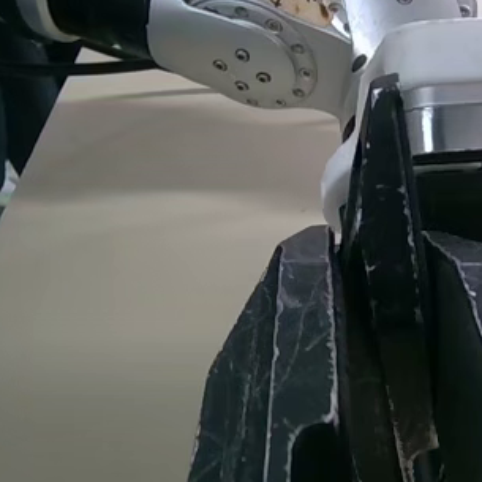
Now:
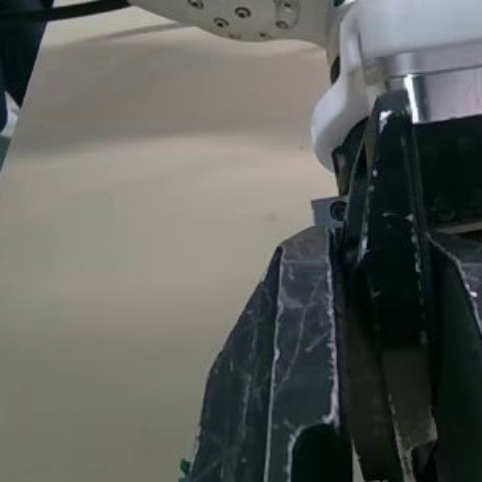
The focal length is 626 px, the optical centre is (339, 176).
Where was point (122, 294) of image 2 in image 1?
[115, 339]
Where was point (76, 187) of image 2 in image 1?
[79, 232]
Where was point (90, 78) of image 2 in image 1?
[104, 132]
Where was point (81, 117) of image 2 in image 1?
[90, 168]
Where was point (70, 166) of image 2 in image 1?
[74, 212]
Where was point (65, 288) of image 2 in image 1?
[57, 329]
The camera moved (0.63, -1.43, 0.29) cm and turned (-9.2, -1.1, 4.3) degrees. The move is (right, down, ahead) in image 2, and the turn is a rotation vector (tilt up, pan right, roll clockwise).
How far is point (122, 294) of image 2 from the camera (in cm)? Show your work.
In image 1: (115, 339)
Lens distortion: small
Corrected for the turn = (115, 339) rotated by (9.2, 1.1, -4.3) degrees = (144, 250)
Shift in y = 250 − 294 = -44 px
Pixels from centre = 250 − 176 = 74 px
Depth = (focal length × move down − pixels from centre × move ahead) / shift = (626 × (-1.43) − 74 × 0.29) / (-44) = (-895.18 − 21.46) / (-44) = -916.64 / (-44) = 20.8 cm
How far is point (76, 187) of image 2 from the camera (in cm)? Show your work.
In image 1: (79, 232)
Lens distortion: small
Corrected for the turn = (79, 232) rotated by (9.2, 1.1, -4.3) degrees = (95, 150)
Shift in y = 150 − 187 = -37 px
Pixels from centre = 150 − 176 = -26 px
Depth = (focal length × move down − pixels from centre × move ahead) / shift = (626 × (-1.43) − (-26) × 0.29) / (-37) = (-895.18 − (-7.54)) / (-37) = -887.64 / (-37) = 24.0 cm
